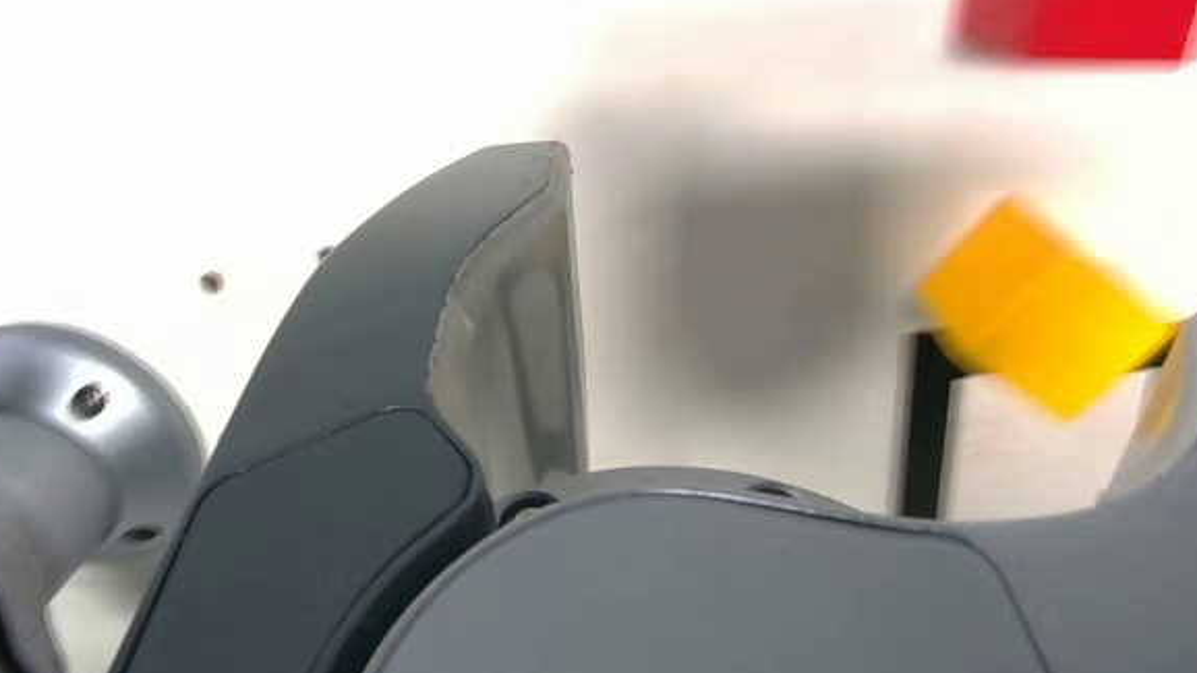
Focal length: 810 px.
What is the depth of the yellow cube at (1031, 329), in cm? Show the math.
Physical size ≈ 4.0 cm
Edges: (998, 376), (1089, 250)
Apparent size = √((1089 − 998)² + (376 − 250)²) = 155 px
Depth = focal length × physical size ÷ apparent size = 810 × 4.0 ÷ 155 = 20.9 cm
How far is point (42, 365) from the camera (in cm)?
27.9
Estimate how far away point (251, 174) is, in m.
0.26
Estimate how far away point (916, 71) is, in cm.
22.9
